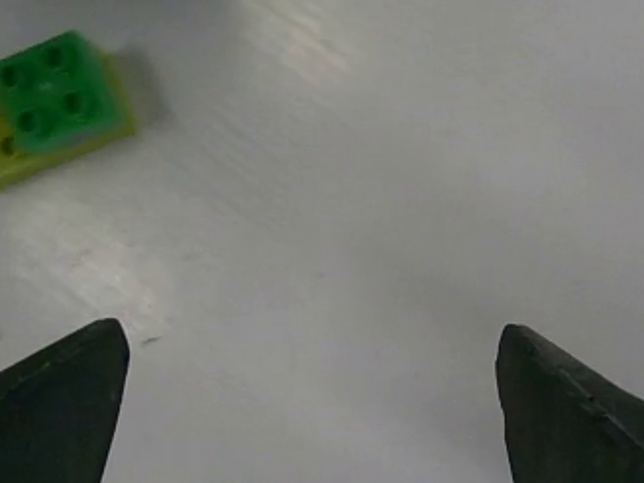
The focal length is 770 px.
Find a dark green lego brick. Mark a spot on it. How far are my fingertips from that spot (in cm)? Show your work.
Where the fingertips would meet: at (308, 339), depth ≈ 14.9 cm
Dark green lego brick: at (59, 101), depth ≈ 25.4 cm
Ahead = object depth - fingertip depth = 25.4 - 14.9 = 10.5 cm
Right of the fingertips ≈ -8.6 cm
Down from the fingertips ≈ -6.6 cm
Total distance = √(ahead² + right² + down²) = √(10.5² + (-8.6)² + (-6.6)²) = 15.1 cm
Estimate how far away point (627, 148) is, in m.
0.283
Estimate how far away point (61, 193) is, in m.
0.291
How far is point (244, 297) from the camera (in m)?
0.290
